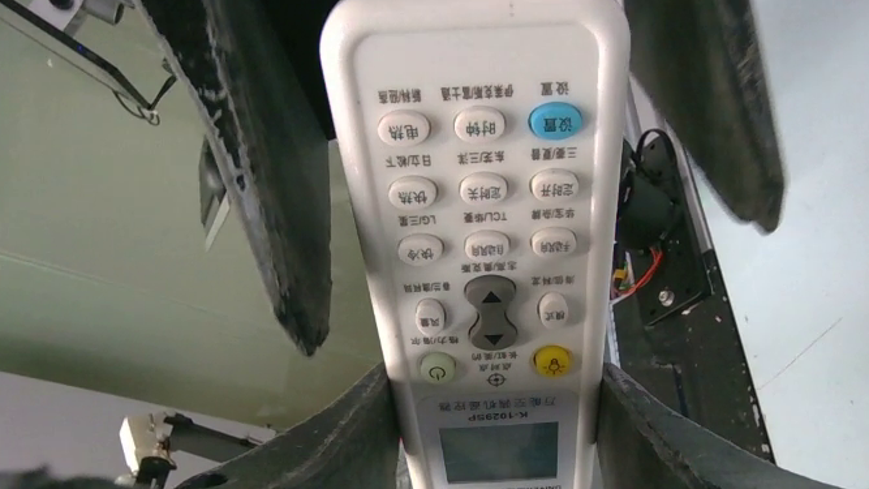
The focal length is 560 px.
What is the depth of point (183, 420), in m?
0.919
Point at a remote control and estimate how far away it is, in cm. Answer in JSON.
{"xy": [477, 73], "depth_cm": 8.7}
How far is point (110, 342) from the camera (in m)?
1.650
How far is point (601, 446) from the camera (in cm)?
12.2
